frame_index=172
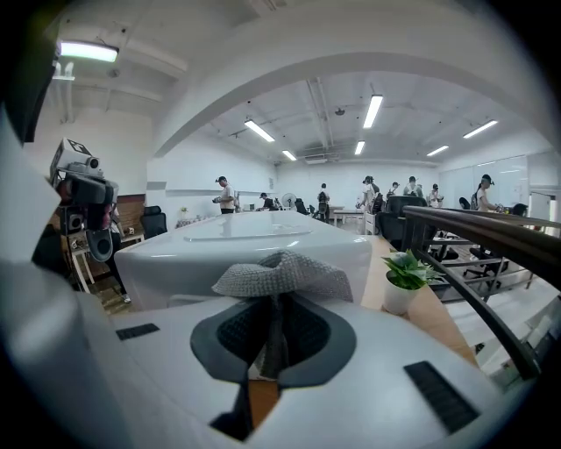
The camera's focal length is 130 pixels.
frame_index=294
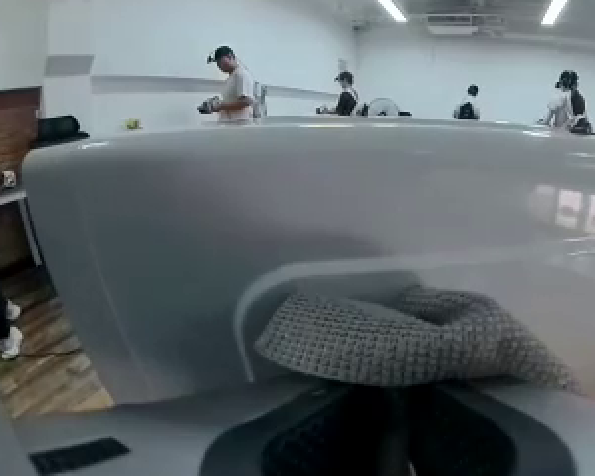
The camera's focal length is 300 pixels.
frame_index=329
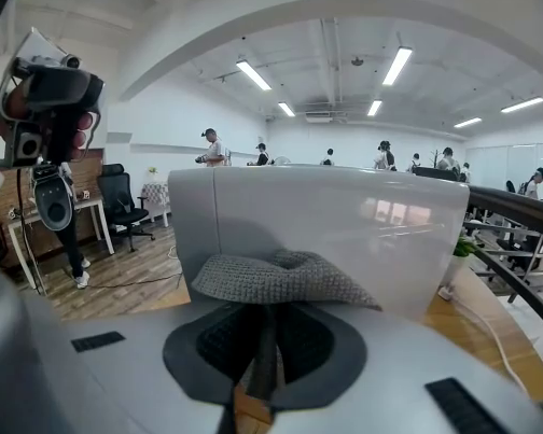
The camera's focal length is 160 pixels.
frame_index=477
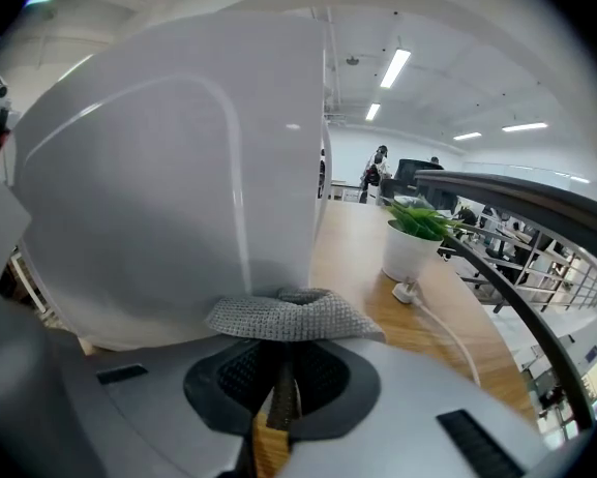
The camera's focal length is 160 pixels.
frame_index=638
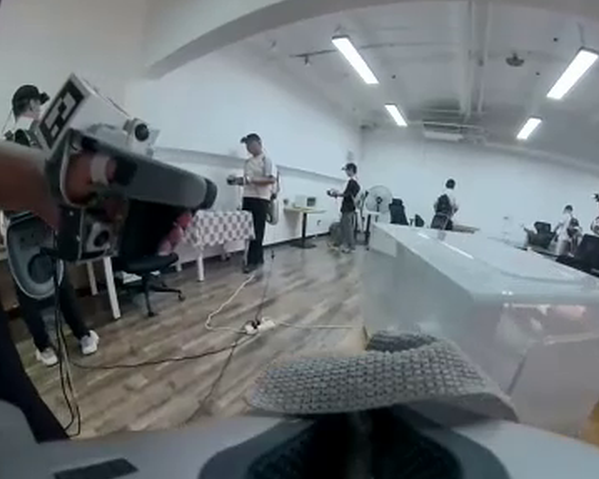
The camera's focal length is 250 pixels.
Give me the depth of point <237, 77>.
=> The depth is 3210 mm.
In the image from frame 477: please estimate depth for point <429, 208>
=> Depth: 253 mm.
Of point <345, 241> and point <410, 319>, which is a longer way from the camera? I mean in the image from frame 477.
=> Point <345, 241>.
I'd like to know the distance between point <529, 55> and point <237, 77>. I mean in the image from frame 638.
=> About 4046 mm.
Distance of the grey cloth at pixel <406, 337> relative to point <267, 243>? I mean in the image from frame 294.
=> Around 52 mm, point to point.
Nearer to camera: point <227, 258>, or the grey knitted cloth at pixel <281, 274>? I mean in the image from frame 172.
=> the grey knitted cloth at pixel <281, 274>
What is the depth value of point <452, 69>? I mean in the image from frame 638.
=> It's about 3220 mm away.
